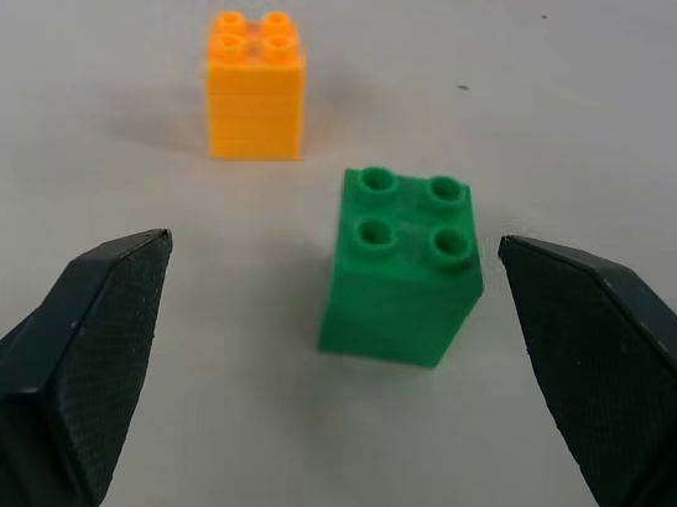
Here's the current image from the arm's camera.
**Question:** gripper aperture needed for the green cube at (402, 266)?
[a] 0.057 m
[b] 0.031 m
[c] 0.017 m
[d] 0.105 m
**Answer:** [b]

**Question:** Report the longest visible dimension of the green cube at (402, 266).
[a] 0.046 m
[b] 0.025 m
**Answer:** [a]

**Question:** Compute the depth of the orange cube at (256, 82) in camera coordinates.
[a] 0.073 m
[b] 0.034 m
[c] 0.159 m
[d] 0.016 m
**Answer:** [c]

**Question:** How far back from the lens is the green cube at (402, 266)?
[a] 0.396 m
[b] 0.104 m
[c] 0.253 m
[d] 0.162 m
**Answer:** [b]

